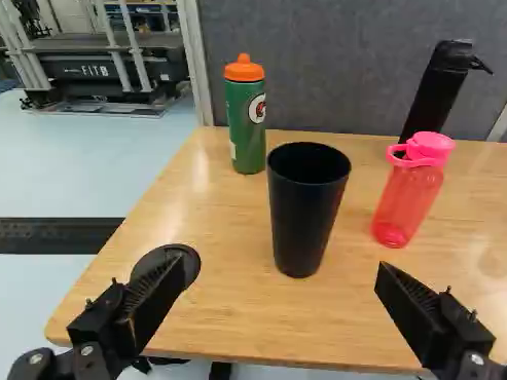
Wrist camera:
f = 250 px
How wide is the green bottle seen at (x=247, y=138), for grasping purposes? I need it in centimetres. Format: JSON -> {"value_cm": 7.3}
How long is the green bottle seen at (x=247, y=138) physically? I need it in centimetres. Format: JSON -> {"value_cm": 21.8}
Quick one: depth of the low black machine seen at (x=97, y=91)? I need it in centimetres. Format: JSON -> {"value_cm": 246.4}
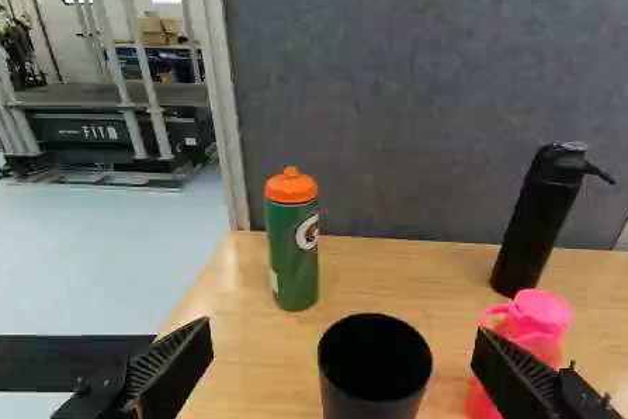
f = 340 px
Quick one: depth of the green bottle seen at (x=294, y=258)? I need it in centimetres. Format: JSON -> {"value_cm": 47.7}
